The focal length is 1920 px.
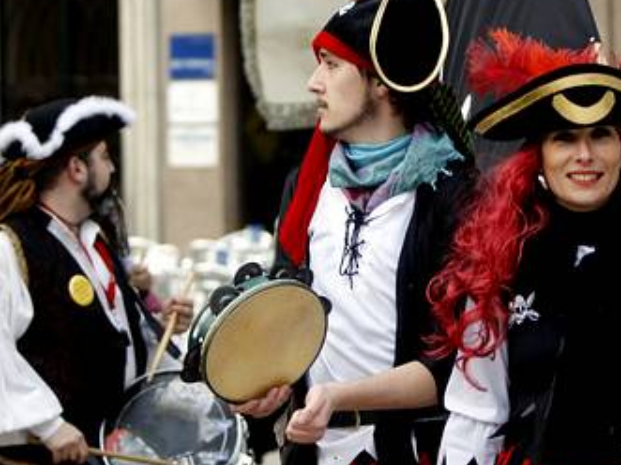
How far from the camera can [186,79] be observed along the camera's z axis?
16.3m

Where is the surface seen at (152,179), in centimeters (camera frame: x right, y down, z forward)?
(-135, -46, 1655)

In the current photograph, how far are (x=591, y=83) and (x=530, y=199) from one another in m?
0.31

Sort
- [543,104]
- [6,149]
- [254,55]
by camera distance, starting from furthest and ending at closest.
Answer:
[254,55]
[6,149]
[543,104]

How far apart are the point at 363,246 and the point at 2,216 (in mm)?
1536

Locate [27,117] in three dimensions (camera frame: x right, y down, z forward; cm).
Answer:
(-86, -35, 590)

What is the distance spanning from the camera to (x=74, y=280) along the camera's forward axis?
567 centimetres

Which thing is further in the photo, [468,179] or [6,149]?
[6,149]

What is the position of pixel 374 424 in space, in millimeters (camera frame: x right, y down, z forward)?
(151, 455, 4555)

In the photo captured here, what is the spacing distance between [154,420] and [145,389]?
100mm

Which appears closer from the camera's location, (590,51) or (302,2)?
(590,51)

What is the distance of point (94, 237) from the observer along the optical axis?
5.89m

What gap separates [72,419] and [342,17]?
1.68 metres

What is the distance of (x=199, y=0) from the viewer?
16149 millimetres

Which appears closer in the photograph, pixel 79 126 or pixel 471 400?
pixel 471 400

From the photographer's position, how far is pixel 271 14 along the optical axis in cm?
793

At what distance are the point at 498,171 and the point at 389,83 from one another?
44 centimetres

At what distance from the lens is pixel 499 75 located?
4188 mm

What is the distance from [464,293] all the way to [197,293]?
11.4 meters

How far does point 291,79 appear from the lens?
786 cm

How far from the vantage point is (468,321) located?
4050mm

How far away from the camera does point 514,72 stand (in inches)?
164

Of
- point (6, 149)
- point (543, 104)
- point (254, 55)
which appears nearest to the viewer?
point (543, 104)
